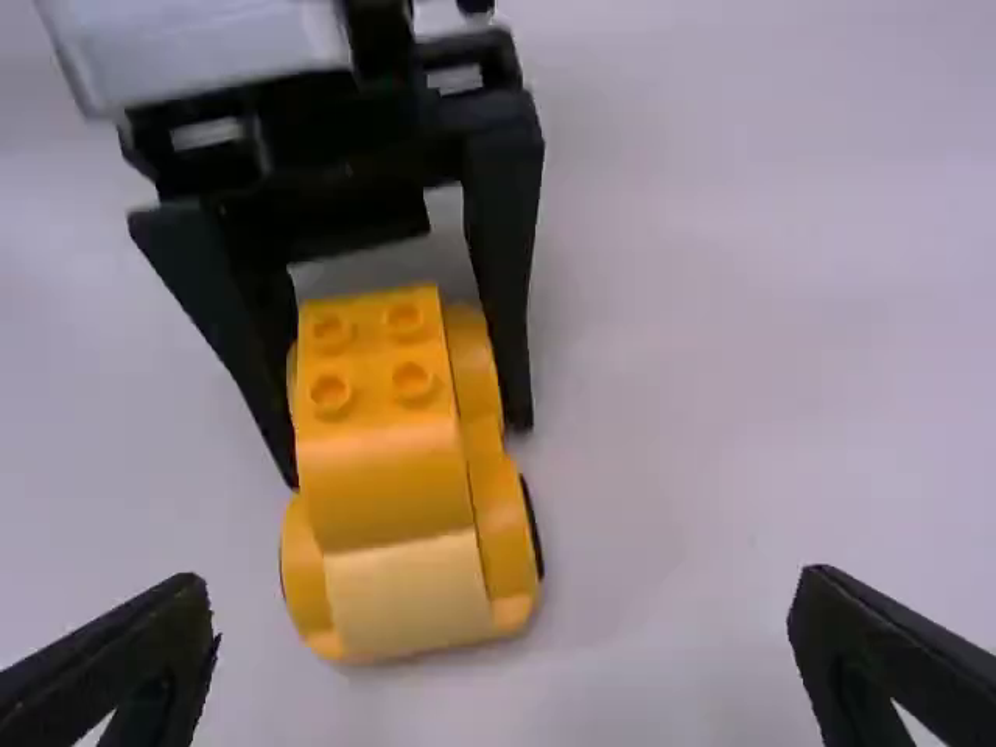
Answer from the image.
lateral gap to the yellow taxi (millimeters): left: 24
